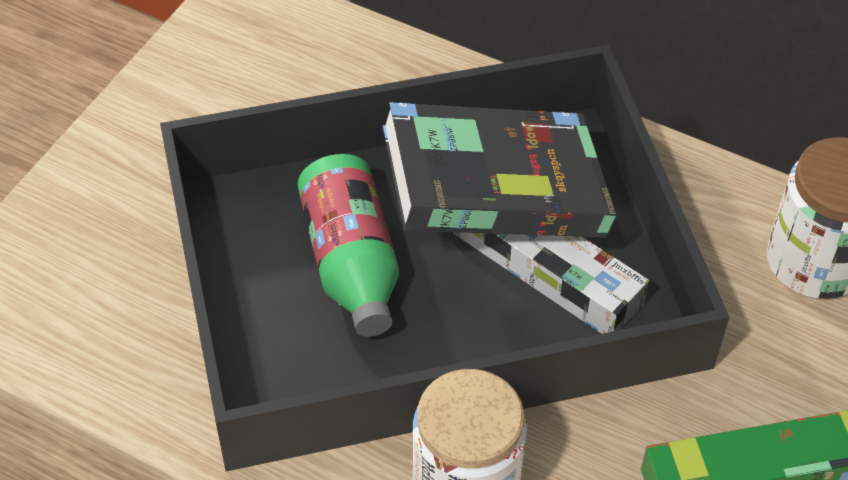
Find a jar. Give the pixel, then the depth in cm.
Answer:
(469, 429), 105.4 cm

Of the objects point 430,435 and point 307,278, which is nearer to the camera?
point 430,435

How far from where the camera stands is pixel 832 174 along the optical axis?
46.79 inches

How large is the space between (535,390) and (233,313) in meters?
0.261

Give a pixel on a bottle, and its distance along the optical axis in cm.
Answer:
(350, 239), 121.1 cm

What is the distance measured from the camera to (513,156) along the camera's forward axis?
122.4 centimetres

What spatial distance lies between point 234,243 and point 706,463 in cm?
44.0

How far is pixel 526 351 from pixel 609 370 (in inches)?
3.20

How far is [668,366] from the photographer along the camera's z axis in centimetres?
119.7

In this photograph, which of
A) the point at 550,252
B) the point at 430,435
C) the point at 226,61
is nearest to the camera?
the point at 430,435

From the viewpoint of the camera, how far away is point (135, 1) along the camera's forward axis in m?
2.367

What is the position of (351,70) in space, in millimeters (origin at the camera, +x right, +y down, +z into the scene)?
(-68, -160, 1414)

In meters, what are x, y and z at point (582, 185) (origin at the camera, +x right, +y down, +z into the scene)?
(0.129, -0.044, 1.220)

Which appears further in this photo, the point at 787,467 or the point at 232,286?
the point at 232,286

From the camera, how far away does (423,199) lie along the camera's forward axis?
3.827 ft

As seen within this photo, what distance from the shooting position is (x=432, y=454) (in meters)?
1.060

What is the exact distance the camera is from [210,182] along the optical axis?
132.7 cm

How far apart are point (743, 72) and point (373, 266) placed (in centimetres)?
60.8

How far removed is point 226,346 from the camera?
1224mm
